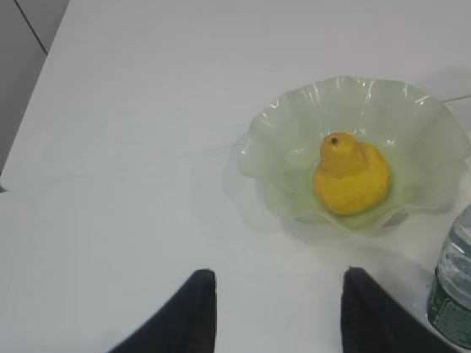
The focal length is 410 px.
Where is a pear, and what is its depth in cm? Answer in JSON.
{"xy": [350, 176], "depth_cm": 37.6}
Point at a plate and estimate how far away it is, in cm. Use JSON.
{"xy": [278, 152], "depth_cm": 46.4}
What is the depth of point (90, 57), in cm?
71.1
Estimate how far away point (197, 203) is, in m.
0.456
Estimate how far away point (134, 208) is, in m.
0.464
